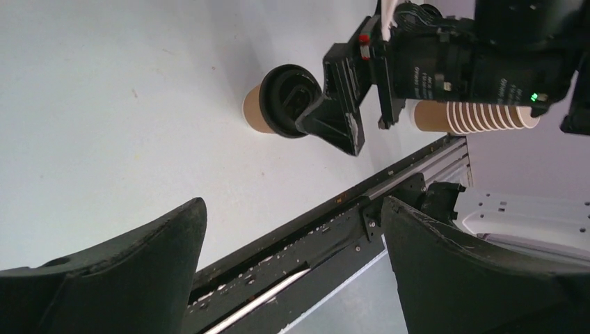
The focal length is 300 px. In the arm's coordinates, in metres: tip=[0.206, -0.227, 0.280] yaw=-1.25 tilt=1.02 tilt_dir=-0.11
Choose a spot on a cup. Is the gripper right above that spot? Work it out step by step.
Cup: at (268, 108)
Spot straight below the gripper: (173, 182)
Error right in the image: about 0.083 m
Error up in the image: about 0.086 m
Image right, in the arm's axes = (cos(yaw), sin(yaw)) = (cos(-1.25), sin(-1.25)) = (0.315, -0.949)
Image up, in the arm's axes = (-sin(yaw), cos(yaw)) = (0.949, 0.315)
Move = error right * image right + error up * image up = 0.083 * (0.315, -0.949) + 0.086 * (0.949, 0.315) = (0.108, -0.052) m
Goal = tip + move = (0.206, -0.227) + (0.108, -0.052) = (0.314, -0.279) m
Distance to move = sqrt(0.108^2 + (-0.052)^2) = 0.120 m
Lined up (within 0.02 m)? 0.120 >= 0.02, so no
